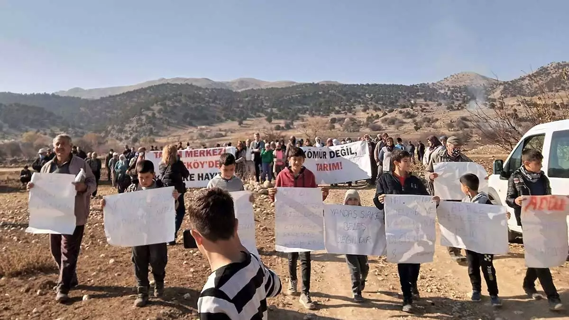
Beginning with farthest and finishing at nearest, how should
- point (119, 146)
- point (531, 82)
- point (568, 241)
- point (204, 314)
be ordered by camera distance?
point (119, 146), point (531, 82), point (568, 241), point (204, 314)

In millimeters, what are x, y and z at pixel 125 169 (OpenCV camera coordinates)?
(-5639, 320, 13789)

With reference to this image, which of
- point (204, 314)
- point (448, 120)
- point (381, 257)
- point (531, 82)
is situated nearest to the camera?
point (204, 314)

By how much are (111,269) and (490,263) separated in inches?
209

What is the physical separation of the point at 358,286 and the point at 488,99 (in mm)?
17337

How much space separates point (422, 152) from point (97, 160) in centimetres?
1556

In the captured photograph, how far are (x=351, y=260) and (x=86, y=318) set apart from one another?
3120 millimetres

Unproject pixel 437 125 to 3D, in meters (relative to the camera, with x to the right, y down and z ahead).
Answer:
(19.55, -4.35, 49.44)

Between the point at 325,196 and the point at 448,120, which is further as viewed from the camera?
the point at 448,120

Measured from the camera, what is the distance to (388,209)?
15.1 feet

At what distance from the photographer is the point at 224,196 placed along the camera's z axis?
79.4 inches

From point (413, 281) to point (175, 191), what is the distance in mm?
3141

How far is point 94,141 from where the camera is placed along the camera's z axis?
5834 cm

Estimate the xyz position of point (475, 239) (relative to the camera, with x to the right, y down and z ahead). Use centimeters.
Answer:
(224, 93, 454)

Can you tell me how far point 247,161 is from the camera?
1502 cm

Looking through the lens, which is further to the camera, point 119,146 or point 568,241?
point 119,146

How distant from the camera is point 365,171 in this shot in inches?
504

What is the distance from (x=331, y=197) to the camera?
12344mm

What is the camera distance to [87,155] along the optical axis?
669 inches

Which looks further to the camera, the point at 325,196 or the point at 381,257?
the point at 381,257

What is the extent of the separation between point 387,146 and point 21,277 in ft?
36.6

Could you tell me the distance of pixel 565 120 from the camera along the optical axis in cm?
556

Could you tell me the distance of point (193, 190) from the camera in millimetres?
14492
